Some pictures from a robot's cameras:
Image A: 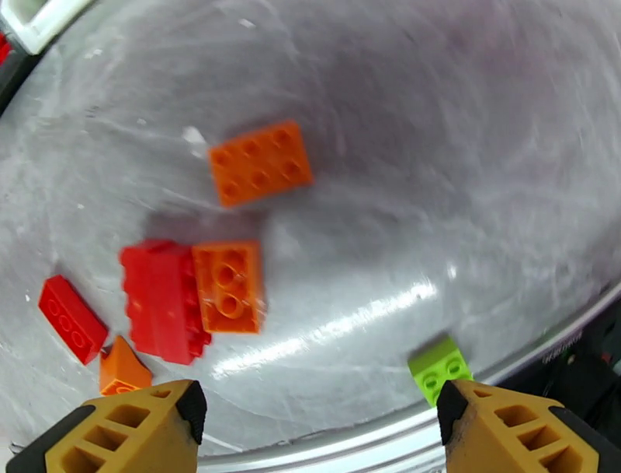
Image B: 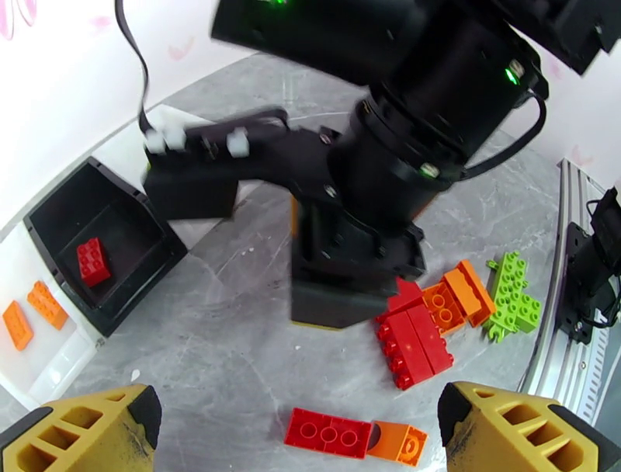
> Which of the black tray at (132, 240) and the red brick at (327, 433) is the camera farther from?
the black tray
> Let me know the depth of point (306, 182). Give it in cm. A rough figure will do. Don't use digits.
fourteen centimetres
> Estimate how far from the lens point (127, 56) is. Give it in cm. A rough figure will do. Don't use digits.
forty-four centimetres
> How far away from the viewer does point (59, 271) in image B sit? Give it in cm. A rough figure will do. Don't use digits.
twenty-three centimetres
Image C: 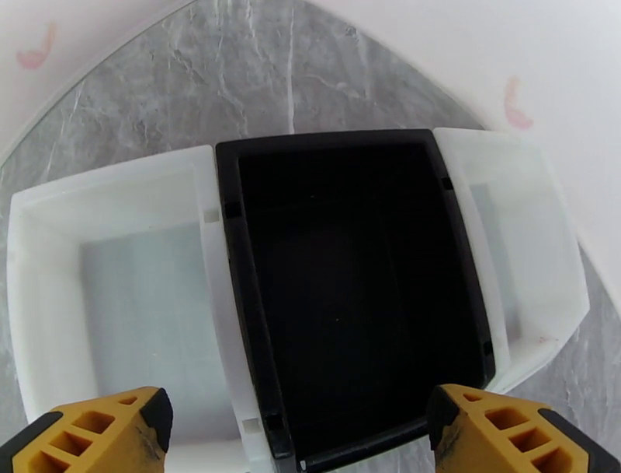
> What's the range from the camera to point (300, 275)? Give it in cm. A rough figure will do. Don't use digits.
twenty-one centimetres
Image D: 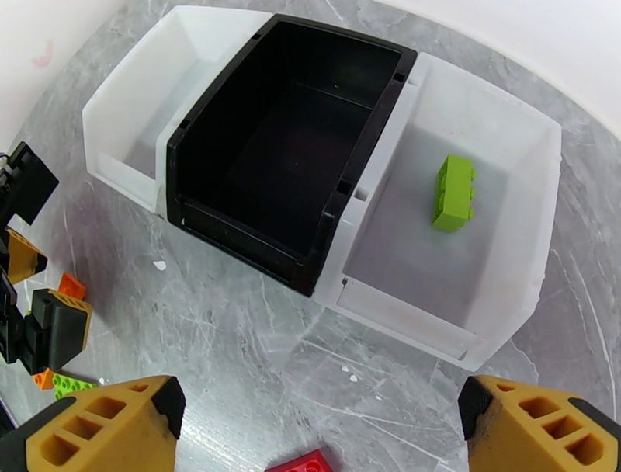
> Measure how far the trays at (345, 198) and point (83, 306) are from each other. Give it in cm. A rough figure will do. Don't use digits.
twenty-two centimetres
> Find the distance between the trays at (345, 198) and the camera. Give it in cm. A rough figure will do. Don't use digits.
seventeen centimetres
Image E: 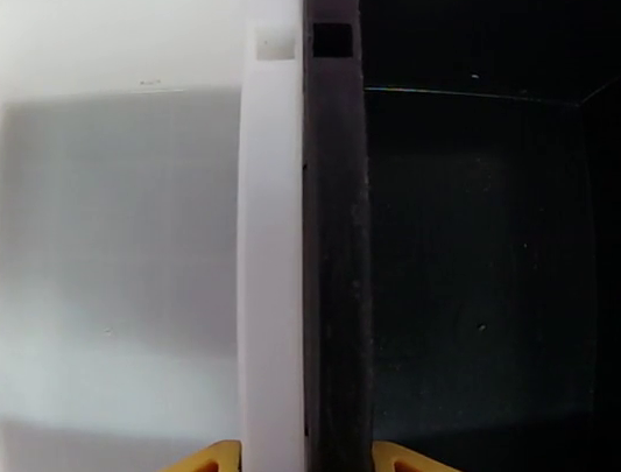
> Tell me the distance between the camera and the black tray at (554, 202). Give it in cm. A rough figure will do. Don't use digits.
fifteen centimetres
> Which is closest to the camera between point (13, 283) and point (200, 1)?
point (200, 1)
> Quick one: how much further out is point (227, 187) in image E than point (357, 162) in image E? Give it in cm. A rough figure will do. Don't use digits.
eight centimetres
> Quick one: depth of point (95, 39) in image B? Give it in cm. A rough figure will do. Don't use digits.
thirty-six centimetres
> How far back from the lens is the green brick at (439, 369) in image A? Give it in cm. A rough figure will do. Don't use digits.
seventeen centimetres
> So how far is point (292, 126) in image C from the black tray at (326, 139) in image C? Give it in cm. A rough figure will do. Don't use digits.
ten centimetres
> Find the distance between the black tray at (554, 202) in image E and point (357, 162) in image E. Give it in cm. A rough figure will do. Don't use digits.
eleven centimetres
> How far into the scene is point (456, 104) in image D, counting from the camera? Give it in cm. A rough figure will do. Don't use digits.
twenty-one centimetres
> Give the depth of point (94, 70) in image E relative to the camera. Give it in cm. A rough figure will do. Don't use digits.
thirteen centimetres
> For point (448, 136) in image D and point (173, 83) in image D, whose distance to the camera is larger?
point (173, 83) in image D
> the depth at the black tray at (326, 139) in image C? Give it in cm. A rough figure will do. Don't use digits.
fifteen centimetres
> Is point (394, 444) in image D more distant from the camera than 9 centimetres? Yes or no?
yes
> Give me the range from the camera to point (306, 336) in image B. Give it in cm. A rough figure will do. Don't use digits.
twenty-nine centimetres
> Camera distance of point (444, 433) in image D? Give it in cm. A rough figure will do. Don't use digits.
twenty centimetres
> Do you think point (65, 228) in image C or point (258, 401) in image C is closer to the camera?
point (258, 401) in image C
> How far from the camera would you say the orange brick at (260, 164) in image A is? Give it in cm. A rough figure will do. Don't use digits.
fifteen centimetres
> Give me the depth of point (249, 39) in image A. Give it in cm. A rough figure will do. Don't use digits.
sixteen centimetres
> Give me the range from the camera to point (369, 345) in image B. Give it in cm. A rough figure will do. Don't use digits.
twenty-eight centimetres
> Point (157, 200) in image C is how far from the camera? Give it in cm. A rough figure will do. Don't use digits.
seventeen centimetres
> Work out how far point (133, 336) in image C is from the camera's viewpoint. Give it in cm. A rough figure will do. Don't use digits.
nineteen centimetres
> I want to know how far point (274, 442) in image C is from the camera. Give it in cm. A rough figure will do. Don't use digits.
eleven centimetres
